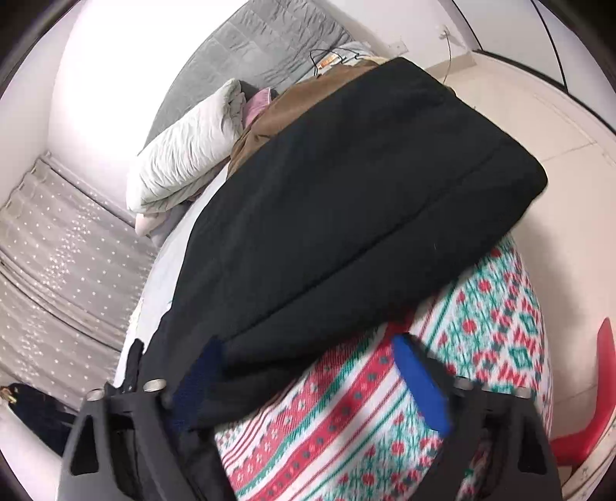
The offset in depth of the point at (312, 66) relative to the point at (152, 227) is -0.369 meters.
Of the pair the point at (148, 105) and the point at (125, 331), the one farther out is the point at (125, 331).
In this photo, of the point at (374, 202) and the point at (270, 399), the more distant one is the point at (270, 399).
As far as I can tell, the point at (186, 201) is 1.199 meters from the camera.
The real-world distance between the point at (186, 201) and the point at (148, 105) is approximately 0.944 meters.
